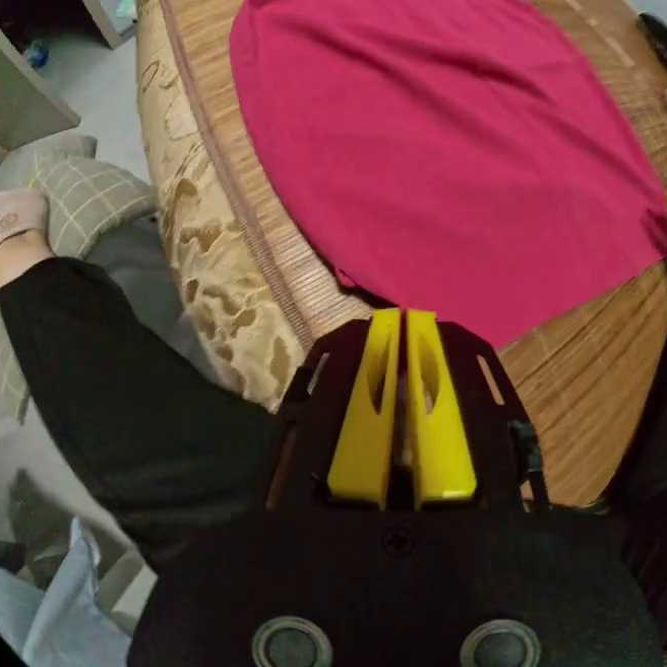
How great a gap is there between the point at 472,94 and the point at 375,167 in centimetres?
18.0

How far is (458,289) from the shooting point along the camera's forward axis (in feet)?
0.861

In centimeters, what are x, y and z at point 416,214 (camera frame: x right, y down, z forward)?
(7.8, -11.8, 25.8)

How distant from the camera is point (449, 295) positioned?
0.263 m

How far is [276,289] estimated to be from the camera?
0.266 meters

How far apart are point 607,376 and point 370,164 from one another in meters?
0.412

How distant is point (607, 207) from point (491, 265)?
0.229 metres

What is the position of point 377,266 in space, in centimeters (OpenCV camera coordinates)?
(4.0, -6.2, 26.2)

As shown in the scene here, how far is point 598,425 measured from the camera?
10.83 inches

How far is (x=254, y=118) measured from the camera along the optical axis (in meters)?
0.260

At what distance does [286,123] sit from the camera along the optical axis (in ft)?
0.849

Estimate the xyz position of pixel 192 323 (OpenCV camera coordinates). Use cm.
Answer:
(-16.7, -1.0, 32.4)

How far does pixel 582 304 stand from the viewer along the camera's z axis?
267mm

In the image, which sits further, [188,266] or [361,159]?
[188,266]

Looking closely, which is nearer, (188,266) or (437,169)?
(437,169)

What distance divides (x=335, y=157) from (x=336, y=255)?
106 mm

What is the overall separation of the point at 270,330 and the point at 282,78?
29.1 centimetres

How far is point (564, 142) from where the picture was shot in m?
0.247

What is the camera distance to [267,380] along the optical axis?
0.279 meters

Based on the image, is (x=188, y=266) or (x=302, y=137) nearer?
(x=302, y=137)

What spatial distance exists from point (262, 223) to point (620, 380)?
511 mm
